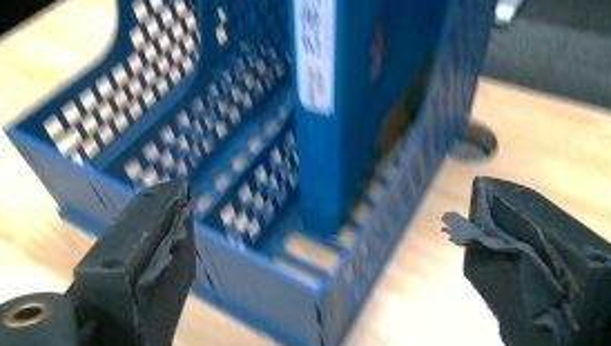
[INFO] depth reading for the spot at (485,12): 11.9 inches
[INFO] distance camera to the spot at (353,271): 10.4 inches
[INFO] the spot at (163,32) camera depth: 16.2 inches
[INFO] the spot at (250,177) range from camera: 14.0 inches
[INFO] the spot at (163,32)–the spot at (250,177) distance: 6.2 inches
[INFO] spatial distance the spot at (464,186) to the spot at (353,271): 6.2 inches
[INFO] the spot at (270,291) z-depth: 10.1 inches
